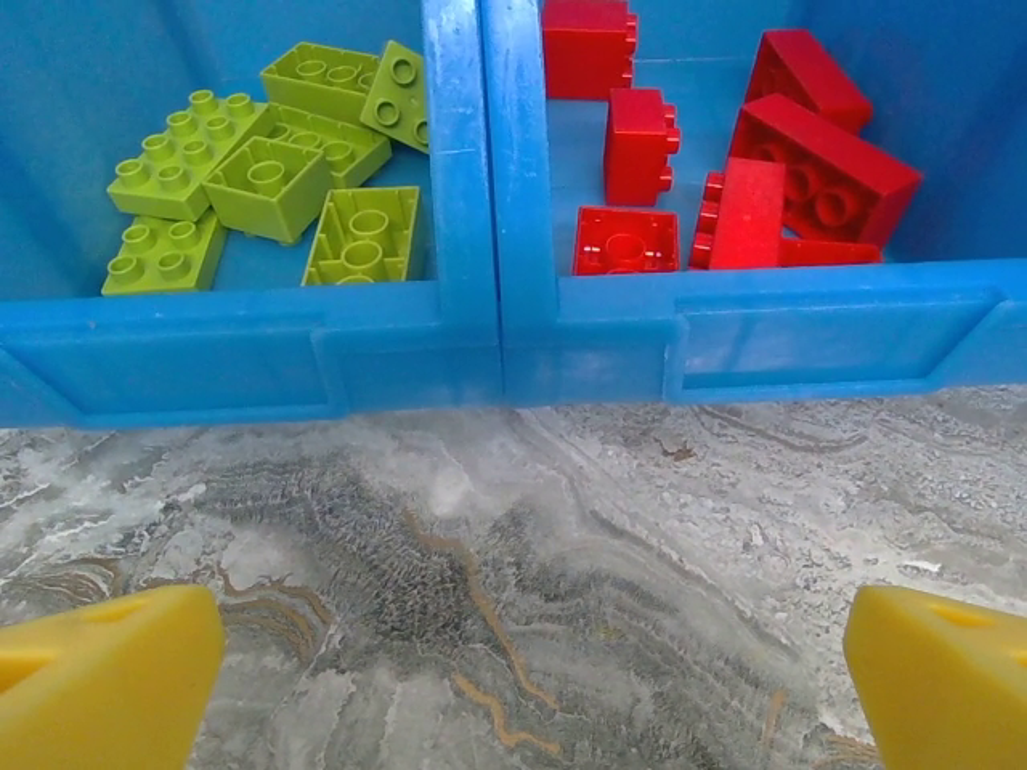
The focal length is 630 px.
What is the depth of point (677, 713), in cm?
14.0
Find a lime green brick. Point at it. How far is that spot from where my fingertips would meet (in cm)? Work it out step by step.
Where the fingertips would meet: pixel (530, 622), depth ≈ 9.3 cm
Lime green brick: pixel (158, 183), depth ≈ 22.1 cm
Forward = object depth - fingertip depth = 22.1 - 9.3 = 12.8 cm
Right of the fingertips ≈ -13.0 cm
Down from the fingertips ≈ -10.7 cm
Straight-line distance = sqrt(forward^2 + right^2 + down^2) = sqrt(12.8^2 + (-13.0)^2 + (-10.7)^2) = 21.2 cm
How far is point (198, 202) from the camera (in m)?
0.221
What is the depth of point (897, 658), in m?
0.081
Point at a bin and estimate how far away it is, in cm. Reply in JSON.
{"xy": [933, 320], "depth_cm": 14.4}
